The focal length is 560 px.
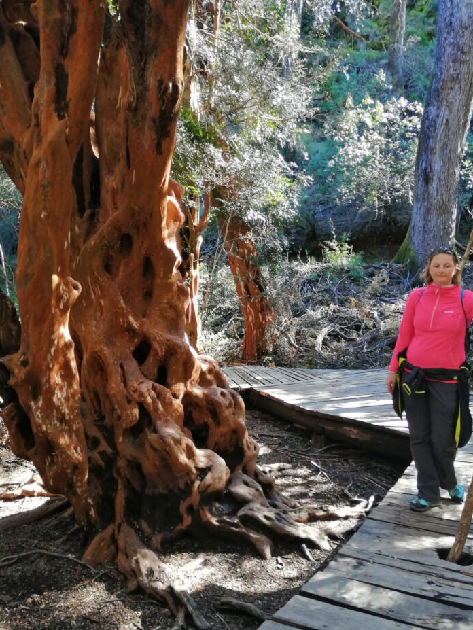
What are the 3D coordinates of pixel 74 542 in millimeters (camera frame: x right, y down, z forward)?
(-1083, 1520, 3726)

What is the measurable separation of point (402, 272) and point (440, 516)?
10.1 meters

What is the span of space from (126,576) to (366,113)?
14.2m

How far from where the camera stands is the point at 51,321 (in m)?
3.10

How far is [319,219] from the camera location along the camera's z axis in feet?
53.5

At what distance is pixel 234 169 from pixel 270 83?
1.25m

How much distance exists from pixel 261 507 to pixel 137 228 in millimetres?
2049

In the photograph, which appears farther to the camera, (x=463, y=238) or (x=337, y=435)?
(x=463, y=238)

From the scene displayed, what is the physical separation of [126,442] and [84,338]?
743mm

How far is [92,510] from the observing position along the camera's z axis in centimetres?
357

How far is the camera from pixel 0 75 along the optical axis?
3.43m

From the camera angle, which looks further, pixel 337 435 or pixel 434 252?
pixel 337 435

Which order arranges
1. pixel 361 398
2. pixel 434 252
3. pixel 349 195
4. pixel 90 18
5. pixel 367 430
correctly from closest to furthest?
1. pixel 90 18
2. pixel 434 252
3. pixel 367 430
4. pixel 361 398
5. pixel 349 195

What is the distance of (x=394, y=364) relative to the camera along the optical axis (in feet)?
11.8

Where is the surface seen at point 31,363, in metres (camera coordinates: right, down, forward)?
(-1.17, 0.28, 3.18)

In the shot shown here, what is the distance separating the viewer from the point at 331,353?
10834 millimetres

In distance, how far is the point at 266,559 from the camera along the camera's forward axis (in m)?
3.56

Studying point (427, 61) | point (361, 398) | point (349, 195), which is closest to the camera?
point (361, 398)

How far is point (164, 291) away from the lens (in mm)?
3918

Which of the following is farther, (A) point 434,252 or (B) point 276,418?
(B) point 276,418

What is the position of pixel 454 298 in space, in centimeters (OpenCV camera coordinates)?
(131, -10, 340)

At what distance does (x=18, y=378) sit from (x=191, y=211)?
472 cm

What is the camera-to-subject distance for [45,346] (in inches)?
124
